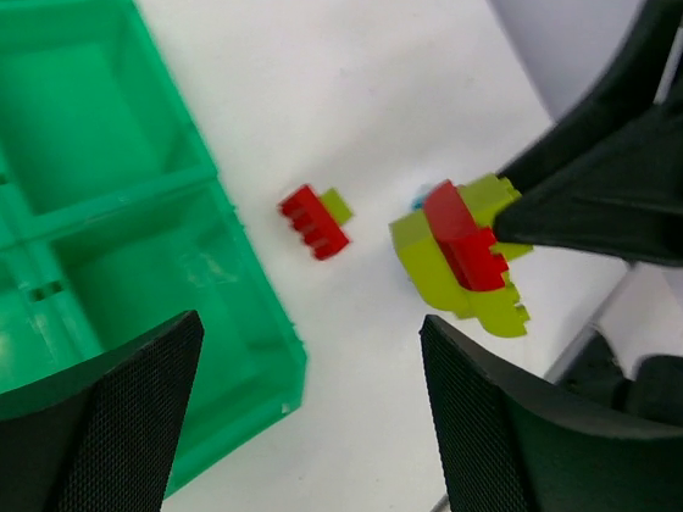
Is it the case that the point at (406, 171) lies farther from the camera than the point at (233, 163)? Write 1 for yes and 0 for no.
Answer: 1
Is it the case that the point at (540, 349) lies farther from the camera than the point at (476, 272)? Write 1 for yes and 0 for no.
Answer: 1
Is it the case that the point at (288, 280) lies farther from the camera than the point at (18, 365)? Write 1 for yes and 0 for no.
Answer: 1
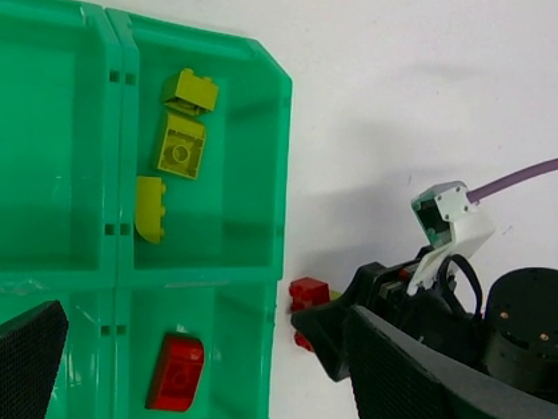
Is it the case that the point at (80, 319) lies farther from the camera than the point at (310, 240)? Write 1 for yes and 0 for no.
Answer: 0
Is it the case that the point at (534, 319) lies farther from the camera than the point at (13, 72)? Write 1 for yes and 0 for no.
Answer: 0
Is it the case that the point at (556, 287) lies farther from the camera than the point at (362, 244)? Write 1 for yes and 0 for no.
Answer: 0
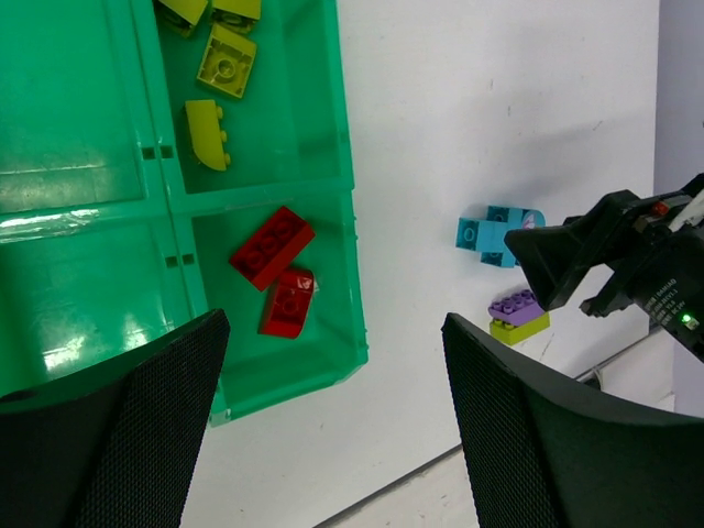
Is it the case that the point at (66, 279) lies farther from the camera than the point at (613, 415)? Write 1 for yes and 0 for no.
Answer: 1
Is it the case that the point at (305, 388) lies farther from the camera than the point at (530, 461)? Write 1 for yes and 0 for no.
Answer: 1
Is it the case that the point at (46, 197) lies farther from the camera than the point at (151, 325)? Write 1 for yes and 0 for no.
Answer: 0
